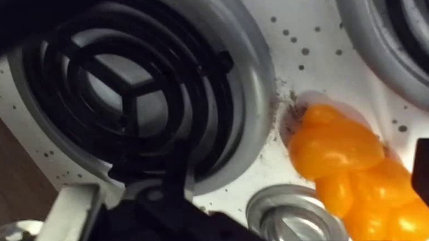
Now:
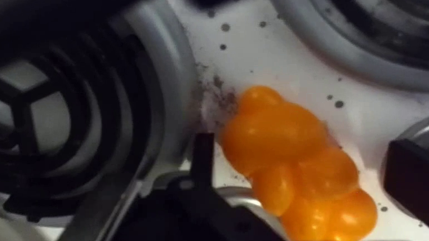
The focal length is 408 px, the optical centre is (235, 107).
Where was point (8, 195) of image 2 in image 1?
[111, 165]
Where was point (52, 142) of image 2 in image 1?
[151, 129]
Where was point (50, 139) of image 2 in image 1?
[150, 127]
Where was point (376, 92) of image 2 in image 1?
out of view
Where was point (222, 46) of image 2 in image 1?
[301, 66]
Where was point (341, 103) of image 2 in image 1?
[405, 128]
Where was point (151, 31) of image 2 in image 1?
[241, 50]
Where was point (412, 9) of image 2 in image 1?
out of view
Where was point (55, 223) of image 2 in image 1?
hidden
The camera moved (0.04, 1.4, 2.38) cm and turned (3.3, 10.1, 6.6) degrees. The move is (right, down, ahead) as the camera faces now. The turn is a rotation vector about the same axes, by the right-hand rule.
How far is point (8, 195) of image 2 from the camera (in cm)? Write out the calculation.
Match in image 1: (111, 165)
Lens distortion: small
Corrected for the turn = (111, 165) rotated by (-3.3, -10.1, -6.6) degrees = (35, 214)
Shift in x = 35 − 8 = 27 px
Pixels from centre = 35 − 235 = -200 px
Depth = (focal length × move right − pixels from centre × move ahead) / shift = (408 × 0.04 − (-200) × 2.38) / 27 = (16.32 − (-476)) / 27 = 492.32 / 27 = 18.2 cm
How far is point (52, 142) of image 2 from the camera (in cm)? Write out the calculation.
Match in image 1: (151, 129)
Lens distortion: small
Corrected for the turn = (151, 129) rotated by (-3.3, -10.1, -6.6) degrees = (77, 169)
Shift in y = 169 − 142 = 27 px
Pixels from centre = 169 − 107 = 62 px
Depth = (focal length × move down − pixels from centre × move ahead) / shift = (408 × 1.4 − 62 × 2.38) / 27 = (571.2 − 147.56) / 27 = 423.64 / 27 = 15.7 cm
